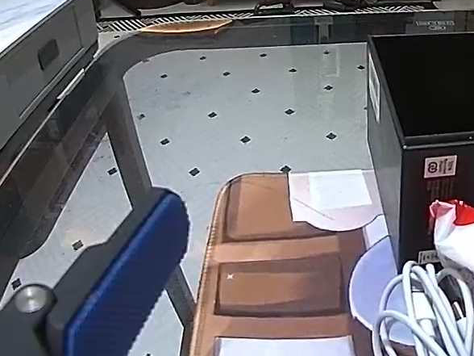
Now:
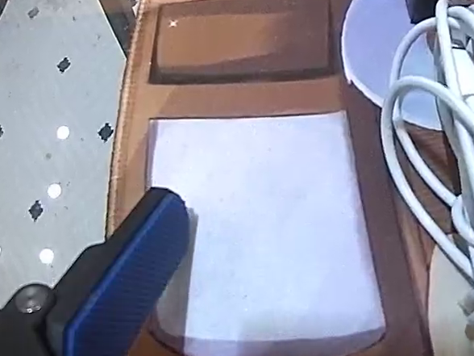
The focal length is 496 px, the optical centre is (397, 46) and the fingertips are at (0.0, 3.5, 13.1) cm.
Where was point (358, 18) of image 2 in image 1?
[361, 275]
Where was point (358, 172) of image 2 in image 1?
out of view
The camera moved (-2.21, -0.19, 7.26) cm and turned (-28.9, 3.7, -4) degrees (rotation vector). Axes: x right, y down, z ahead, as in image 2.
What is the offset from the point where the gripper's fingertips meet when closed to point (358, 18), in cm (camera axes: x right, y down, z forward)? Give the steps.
Match in image 1: (361, 275)
Lens distortion: too large to triangulate
Depth by eye ≈ 16.1 cm
Right of the camera = (x - centre x) × depth / focal length = (358 - 397) × 16.1 / 496 = -1.3 cm
Down from the camera = (y - centre y) × depth / focal length = (18 - 46) × 16.1 / 496 = -0.9 cm
From the fingertips = (right, down, depth) - fingertips = (-1.3, -0.9, 16.1) - (0.0, 3.5, 13.1) = (-1.3, -4.4, 3.0) cm
Between the fingers? no
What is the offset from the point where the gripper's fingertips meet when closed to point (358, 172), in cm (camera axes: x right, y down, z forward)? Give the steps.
Match in image 1: out of view, so can't triangulate
Depth by eye ≈ 12.8 cm
Right of the camera = (x - centre x) × depth / focal length = (358 - 397) × 12.8 / 496 = -1.0 cm
Down from the camera = (y - centre y) × depth / focal length = (172 - 46) × 12.8 / 496 = 3.3 cm
From the fingertips = (right, down, depth) - fingertips = (-1.0, 3.3, 12.8) - (0.0, 3.5, 13.1) = (-1.0, -0.2, -0.3) cm
Between the fingers? yes
